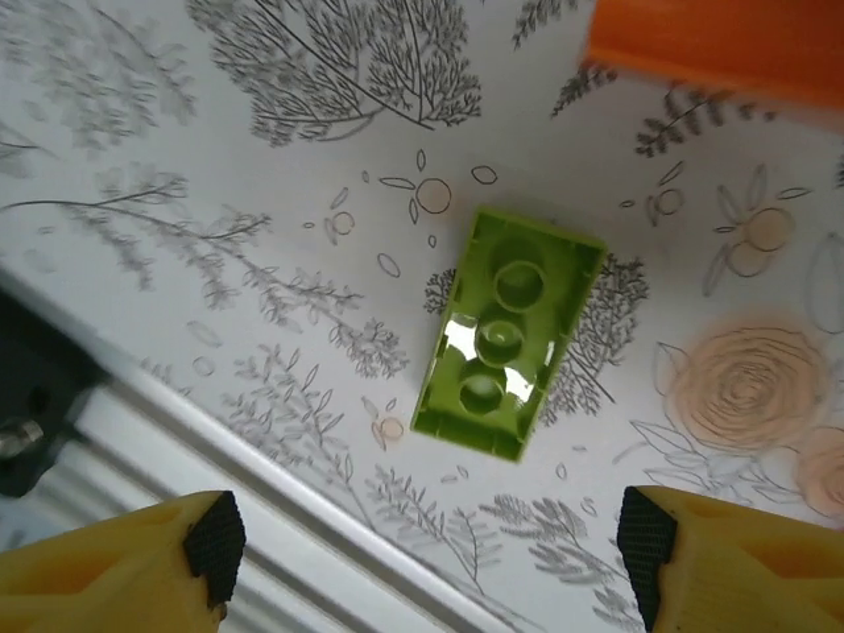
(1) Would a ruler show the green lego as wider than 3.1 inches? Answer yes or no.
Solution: no
